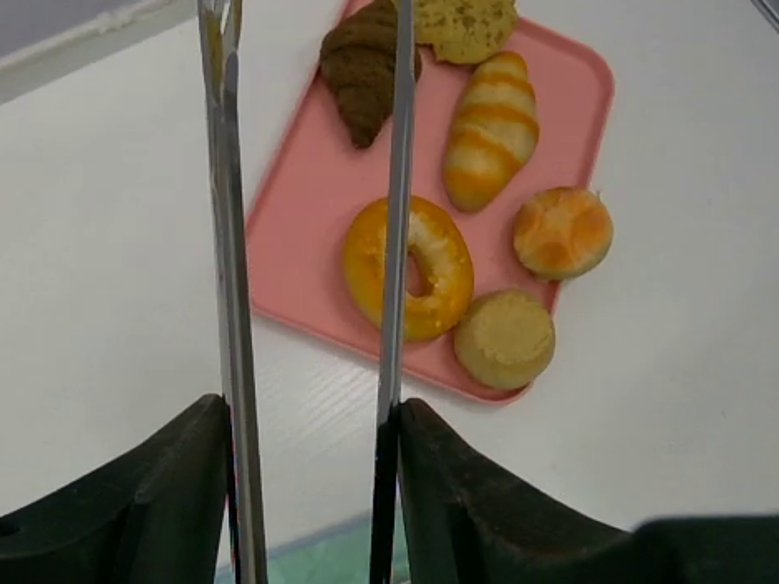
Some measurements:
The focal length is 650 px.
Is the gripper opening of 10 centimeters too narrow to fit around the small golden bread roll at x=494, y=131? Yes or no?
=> no
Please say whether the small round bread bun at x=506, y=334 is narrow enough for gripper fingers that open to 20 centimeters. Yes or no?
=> yes
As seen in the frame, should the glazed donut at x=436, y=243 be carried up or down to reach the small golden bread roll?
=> up
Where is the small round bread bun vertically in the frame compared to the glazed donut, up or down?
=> down
